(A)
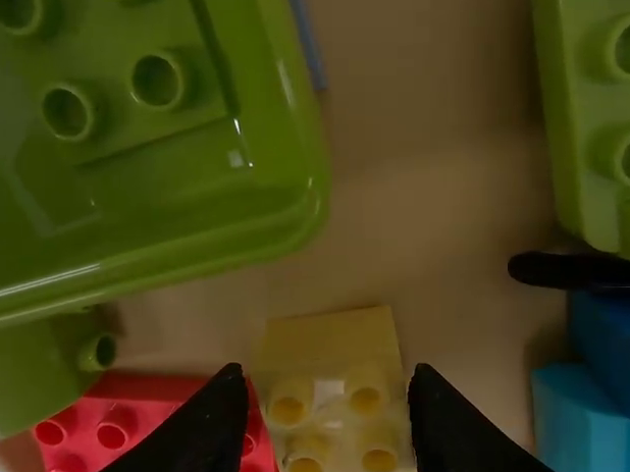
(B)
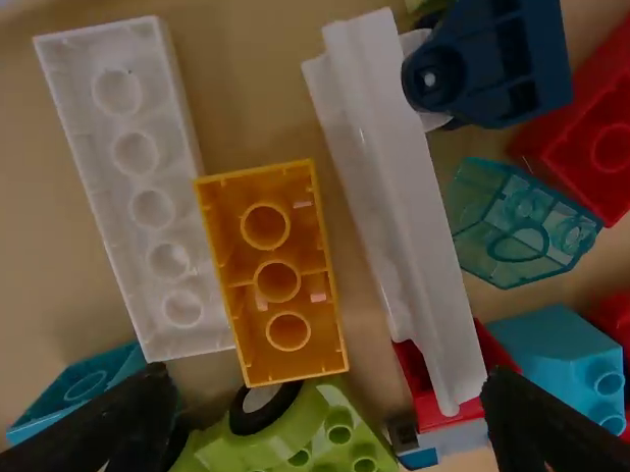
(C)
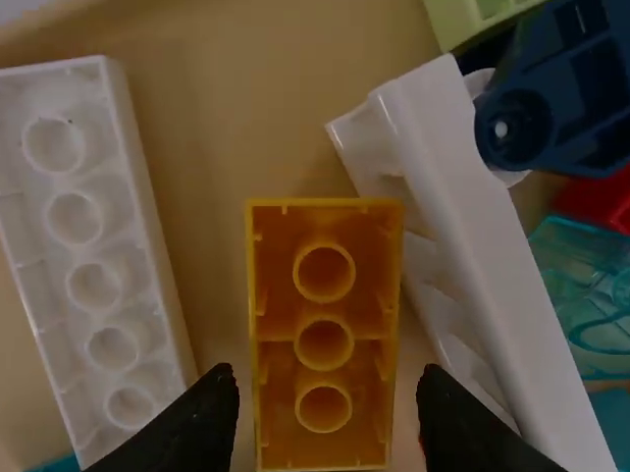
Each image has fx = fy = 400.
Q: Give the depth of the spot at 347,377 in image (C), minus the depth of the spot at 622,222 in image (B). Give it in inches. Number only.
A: -1.8
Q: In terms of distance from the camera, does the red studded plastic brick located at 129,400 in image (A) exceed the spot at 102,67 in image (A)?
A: yes
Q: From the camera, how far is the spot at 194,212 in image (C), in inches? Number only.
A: 4.1
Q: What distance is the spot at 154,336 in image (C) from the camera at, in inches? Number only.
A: 3.8
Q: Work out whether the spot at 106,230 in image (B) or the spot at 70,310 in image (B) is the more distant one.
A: spot at 70,310 in image (B)
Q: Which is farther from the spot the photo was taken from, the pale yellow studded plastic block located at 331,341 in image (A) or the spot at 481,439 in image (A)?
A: pale yellow studded plastic block located at 331,341 in image (A)
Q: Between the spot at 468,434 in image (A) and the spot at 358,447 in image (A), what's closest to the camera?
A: spot at 468,434 in image (A)
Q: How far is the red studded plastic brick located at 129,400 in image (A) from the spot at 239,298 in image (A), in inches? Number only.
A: 1.5
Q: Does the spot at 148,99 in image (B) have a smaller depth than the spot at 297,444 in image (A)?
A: no
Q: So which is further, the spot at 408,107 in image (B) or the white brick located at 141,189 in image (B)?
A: white brick located at 141,189 in image (B)
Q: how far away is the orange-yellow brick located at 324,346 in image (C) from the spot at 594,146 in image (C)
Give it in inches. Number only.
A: 2.6
